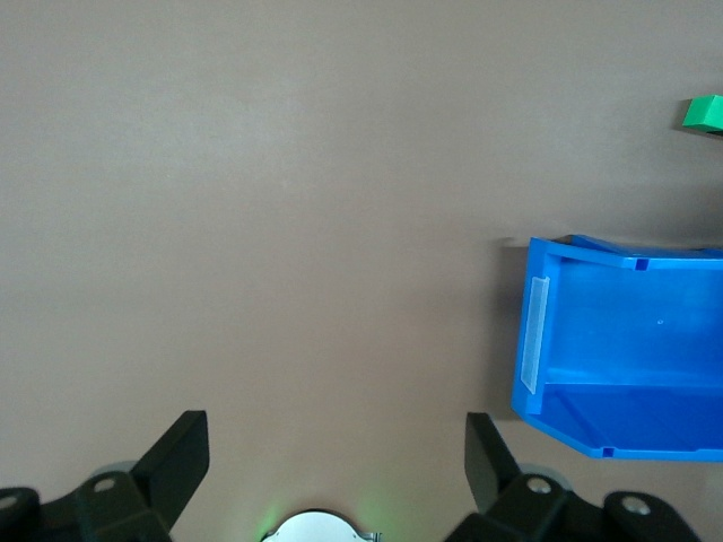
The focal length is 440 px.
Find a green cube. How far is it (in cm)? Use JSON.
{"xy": [704, 117], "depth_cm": 52.1}
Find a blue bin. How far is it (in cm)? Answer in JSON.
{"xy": [618, 373], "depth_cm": 62.9}
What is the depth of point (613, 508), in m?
0.10
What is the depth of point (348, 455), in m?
0.68
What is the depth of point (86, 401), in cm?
67.2
